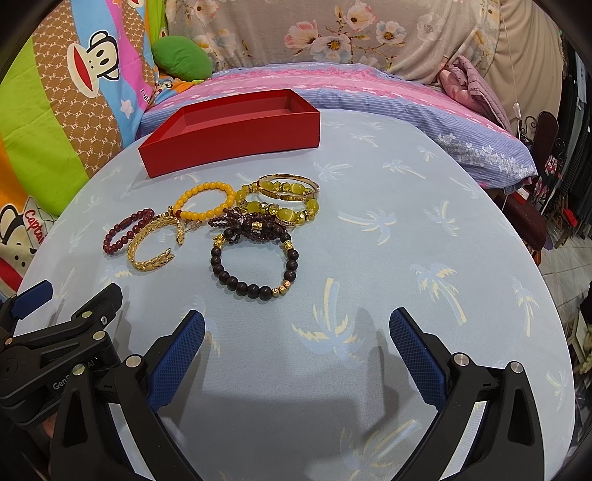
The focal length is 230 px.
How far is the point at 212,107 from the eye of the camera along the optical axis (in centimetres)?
38.4

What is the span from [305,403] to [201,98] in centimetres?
65.0

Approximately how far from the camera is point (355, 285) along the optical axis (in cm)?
14.6

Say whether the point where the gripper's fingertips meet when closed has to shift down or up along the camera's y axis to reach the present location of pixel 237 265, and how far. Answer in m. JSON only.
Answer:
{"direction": "up", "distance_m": 0.025}

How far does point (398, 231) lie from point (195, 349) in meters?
0.169

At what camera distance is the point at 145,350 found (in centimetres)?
11.5

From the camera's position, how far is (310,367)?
113 millimetres

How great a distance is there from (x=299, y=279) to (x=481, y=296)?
14.2 centimetres

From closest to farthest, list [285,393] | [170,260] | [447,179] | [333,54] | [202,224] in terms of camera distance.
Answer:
[285,393] → [170,260] → [202,224] → [447,179] → [333,54]

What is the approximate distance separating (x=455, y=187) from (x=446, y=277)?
15.2 cm

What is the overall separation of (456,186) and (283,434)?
0.989ft

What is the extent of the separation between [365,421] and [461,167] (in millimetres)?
351

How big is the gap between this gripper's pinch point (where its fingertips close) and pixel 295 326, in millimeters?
9

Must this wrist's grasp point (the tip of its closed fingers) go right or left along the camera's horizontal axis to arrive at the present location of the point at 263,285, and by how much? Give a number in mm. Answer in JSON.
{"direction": "left", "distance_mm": 24}

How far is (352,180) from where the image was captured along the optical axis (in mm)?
227

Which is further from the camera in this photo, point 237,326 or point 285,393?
point 237,326

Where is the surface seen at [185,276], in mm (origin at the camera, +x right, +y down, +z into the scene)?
(-82, 20, 154)

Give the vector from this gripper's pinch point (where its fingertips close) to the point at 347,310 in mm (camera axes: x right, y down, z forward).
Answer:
(29, 1, 5)

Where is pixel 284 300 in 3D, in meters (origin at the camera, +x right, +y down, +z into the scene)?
(-0.008, 0.032, 0.141)

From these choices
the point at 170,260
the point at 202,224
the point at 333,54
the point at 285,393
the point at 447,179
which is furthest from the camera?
the point at 333,54

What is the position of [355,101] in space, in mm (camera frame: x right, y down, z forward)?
(136, -345, 443)

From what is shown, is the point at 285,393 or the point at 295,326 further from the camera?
the point at 295,326

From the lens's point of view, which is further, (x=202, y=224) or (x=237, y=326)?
(x=202, y=224)

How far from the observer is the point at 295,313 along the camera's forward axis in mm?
135

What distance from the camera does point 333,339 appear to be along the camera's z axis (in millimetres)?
123

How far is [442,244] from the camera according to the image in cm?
16.7

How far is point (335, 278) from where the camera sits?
5.92 inches
